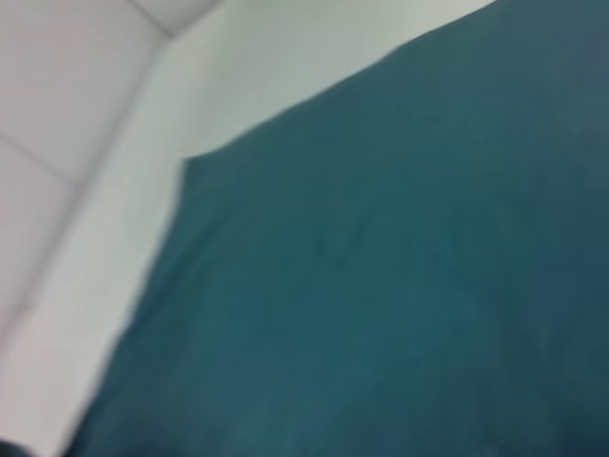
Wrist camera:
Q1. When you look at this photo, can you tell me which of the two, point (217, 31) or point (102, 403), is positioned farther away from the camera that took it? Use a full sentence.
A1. Between point (217, 31) and point (102, 403), the more distant from the lens is point (217, 31).

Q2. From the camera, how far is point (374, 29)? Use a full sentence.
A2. From the lens, point (374, 29) is about 61.7 cm away.

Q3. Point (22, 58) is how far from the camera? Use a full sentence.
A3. Point (22, 58) is at a depth of 94.4 cm.

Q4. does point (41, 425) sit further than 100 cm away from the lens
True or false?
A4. false

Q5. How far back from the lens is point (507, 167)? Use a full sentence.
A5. Point (507, 167) is at a depth of 38.2 cm.

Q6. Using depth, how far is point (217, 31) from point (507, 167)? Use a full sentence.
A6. Measured in 3D, the distance from point (217, 31) to point (507, 167) is 75.1 cm.

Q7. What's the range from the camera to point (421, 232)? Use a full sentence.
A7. The distance between the lens and point (421, 232) is 40.3 cm.

